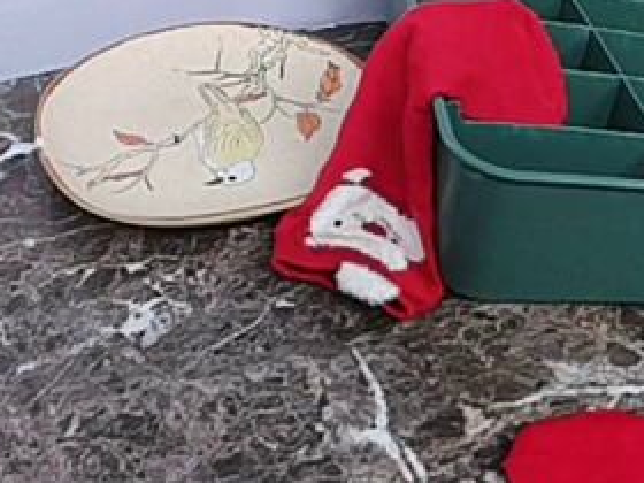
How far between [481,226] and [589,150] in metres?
0.081

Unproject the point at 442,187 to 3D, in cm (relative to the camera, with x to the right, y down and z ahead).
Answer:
(5.1, -2.3, 33.7)

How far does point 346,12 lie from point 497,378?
36.2cm

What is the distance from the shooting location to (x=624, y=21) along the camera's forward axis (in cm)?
50.1

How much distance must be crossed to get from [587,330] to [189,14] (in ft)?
1.186

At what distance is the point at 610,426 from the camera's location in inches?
11.99

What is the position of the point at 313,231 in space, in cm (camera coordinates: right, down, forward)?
(-0.4, -0.5, 36.5)

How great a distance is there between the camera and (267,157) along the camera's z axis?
16.72 inches

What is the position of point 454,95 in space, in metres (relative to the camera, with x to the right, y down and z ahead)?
(0.058, -0.066, 0.348)

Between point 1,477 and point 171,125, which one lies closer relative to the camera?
point 1,477

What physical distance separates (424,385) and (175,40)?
289 mm

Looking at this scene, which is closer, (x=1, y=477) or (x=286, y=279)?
(x=1, y=477)

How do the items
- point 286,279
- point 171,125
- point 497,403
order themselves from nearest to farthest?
point 497,403 → point 286,279 → point 171,125

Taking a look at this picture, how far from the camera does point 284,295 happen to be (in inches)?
14.27

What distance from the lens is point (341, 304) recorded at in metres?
0.360

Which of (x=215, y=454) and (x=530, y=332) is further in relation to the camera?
(x=530, y=332)

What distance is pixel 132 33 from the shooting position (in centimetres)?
54.4

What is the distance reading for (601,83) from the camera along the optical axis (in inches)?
15.93

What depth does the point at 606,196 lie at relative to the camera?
1.017ft

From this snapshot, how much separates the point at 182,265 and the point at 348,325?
0.282ft

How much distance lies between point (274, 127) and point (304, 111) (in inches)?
0.95

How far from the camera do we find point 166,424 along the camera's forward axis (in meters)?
0.307

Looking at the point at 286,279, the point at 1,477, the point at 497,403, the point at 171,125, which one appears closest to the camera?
the point at 1,477
